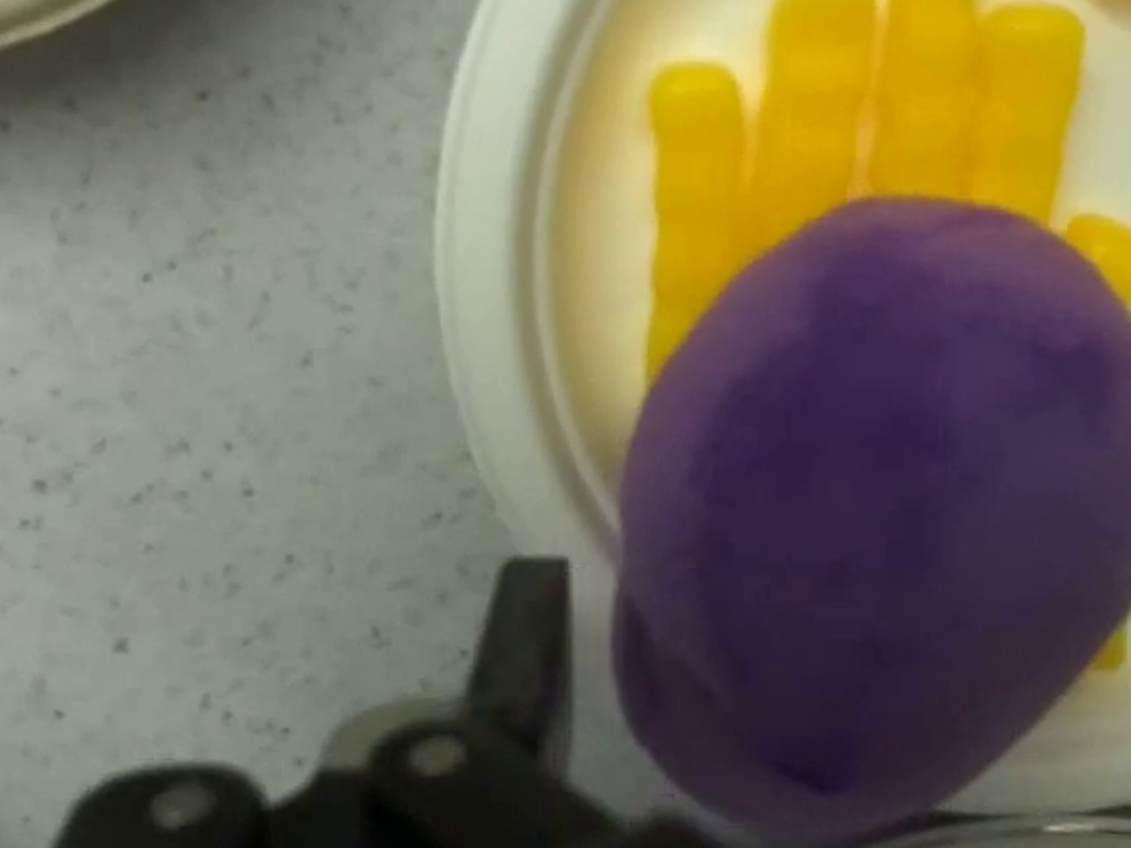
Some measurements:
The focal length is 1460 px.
the purple toy at (x=890, y=491) depth (from camera) - 14.6 cm.
breadth of the purple toy at (x=890, y=491) - 7.6 cm.
